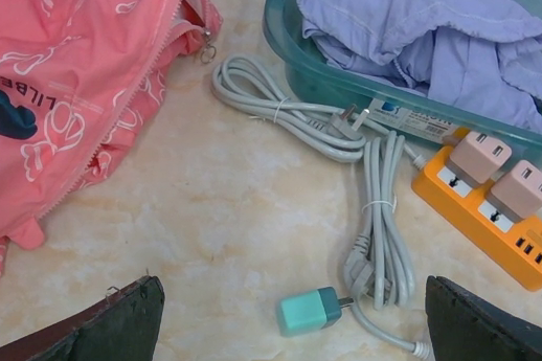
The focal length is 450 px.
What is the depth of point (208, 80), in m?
0.47
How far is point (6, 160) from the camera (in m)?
0.33
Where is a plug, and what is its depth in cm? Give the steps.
Location: (309, 313)
Endpoints: (277, 319), (353, 300)
Apparent span = sqrt((353 - 277)^2 + (319 - 300)^2) = 78 px
True span ≈ 6.5 cm
Depth = focal length * true span / apparent span = 450 * 6.5 / 78 = 37.5 cm
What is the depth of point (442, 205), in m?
0.44
